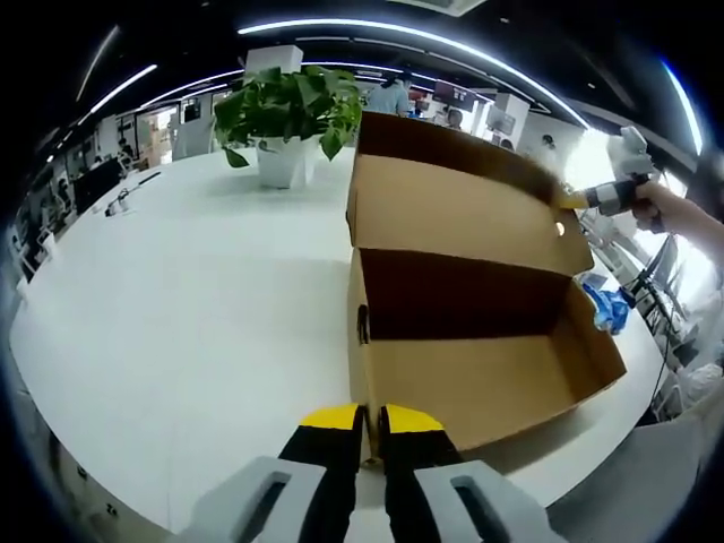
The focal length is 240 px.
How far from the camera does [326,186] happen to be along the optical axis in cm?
51.8

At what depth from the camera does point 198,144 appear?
1.25 m

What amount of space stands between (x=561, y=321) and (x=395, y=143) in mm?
303

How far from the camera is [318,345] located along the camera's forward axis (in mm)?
226

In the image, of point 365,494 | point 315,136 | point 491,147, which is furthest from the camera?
point 315,136

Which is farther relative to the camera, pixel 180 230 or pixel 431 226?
pixel 180 230

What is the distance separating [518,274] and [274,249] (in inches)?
12.41

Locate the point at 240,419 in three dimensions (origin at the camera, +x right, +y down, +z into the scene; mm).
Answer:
(-112, 105, 159)

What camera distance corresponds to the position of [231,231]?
33.9cm

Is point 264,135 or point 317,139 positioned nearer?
point 264,135

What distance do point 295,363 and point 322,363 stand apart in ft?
0.08

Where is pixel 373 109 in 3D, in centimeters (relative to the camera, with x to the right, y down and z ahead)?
(0.8, -204.0, 203.8)

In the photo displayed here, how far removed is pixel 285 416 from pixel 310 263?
201 mm

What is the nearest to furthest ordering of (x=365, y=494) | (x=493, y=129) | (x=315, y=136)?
(x=365, y=494)
(x=315, y=136)
(x=493, y=129)

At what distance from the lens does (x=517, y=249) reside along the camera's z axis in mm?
218

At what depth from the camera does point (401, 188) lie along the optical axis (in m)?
0.22

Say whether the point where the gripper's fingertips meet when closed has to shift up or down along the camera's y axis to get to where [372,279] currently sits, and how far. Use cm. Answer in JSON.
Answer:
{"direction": "up", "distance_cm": 6.3}

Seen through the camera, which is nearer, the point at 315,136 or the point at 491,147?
the point at 491,147

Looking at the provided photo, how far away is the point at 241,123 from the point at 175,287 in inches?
12.89

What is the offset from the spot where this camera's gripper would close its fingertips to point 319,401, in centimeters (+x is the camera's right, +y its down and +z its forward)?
(-4.3, 4.1, 6.3)

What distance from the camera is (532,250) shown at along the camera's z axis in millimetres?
224

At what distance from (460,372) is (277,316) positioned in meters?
0.20

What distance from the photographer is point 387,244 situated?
7.41 inches

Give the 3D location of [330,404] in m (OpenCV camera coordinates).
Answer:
(-0.036, 0.094, 0.186)

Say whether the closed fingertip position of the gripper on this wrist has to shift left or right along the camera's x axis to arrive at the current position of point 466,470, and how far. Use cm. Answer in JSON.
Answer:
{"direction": "right", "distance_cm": 3.1}

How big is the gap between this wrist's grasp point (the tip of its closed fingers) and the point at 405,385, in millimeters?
79

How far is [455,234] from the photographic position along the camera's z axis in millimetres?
204
